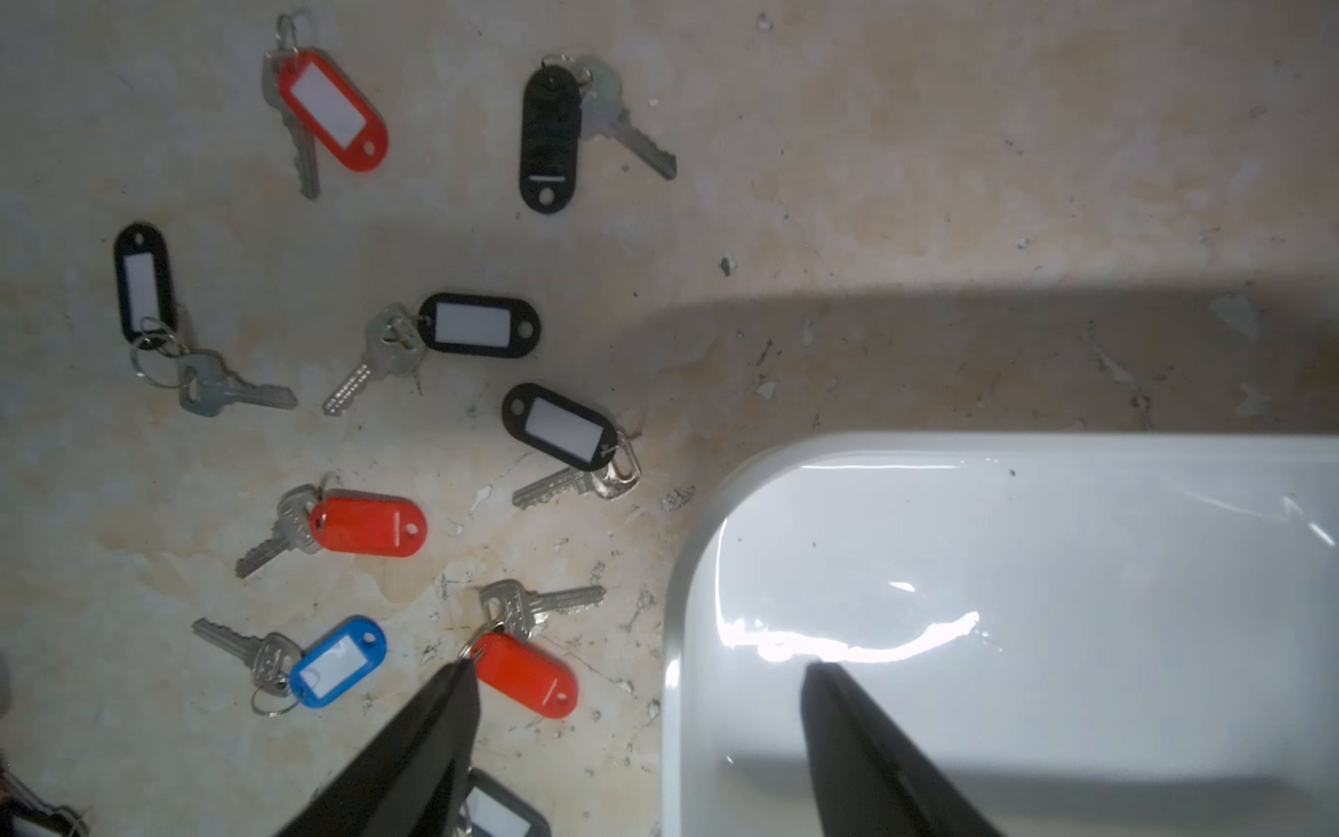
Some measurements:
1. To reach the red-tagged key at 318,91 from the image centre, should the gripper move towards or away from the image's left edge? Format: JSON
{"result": "towards"}
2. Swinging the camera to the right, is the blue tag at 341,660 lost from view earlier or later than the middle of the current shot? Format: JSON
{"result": "earlier"}
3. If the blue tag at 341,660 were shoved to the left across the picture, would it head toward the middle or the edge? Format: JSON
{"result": "the edge"}
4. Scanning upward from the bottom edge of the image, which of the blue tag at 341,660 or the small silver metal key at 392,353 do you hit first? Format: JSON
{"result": "the blue tag"}
